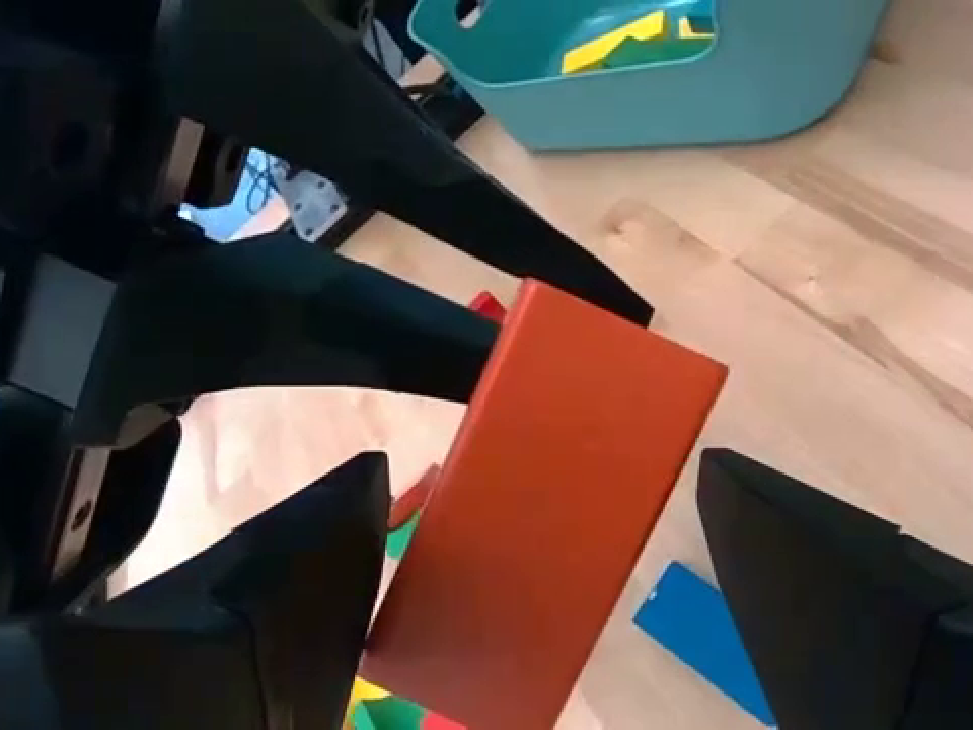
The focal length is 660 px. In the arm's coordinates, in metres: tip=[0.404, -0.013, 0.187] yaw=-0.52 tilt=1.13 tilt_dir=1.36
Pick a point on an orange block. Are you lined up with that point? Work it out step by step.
Orange block: pixel (594, 396)
Spot straight below the gripper: (811, 709)
Offset right in the picture ≈ 0.020 m (measured in the arm's xy plane; from this camera angle, the point appears left of the landing spot)
Offset up in the picture ≈ -0.005 m (measured in the arm's xy plane; from this camera angle, the point appears above the landing spot)
Picture right, in the arm's axes = (cos(yaw), sin(yaw)) = (cos(-0.52), sin(-0.52)) = (0.868, -0.497)
Picture up, in the arm's axes = (-sin(yaw), cos(yaw)) = (0.497, 0.868)
Move = offset right × picture right + offset up × picture up = 0.020 × (0.868, -0.497) + (-0.005) × (0.497, 0.868) = (0.015, -0.014) m
New position = tip + move = (0.404, -0.013) + (0.015, -0.014) = (0.419, -0.027) m
Length of the move = √(0.015² + (-0.014)²) = 0.021 m
Lined up (within 0.02 m)? 0.021 ≥ 0.02, so no
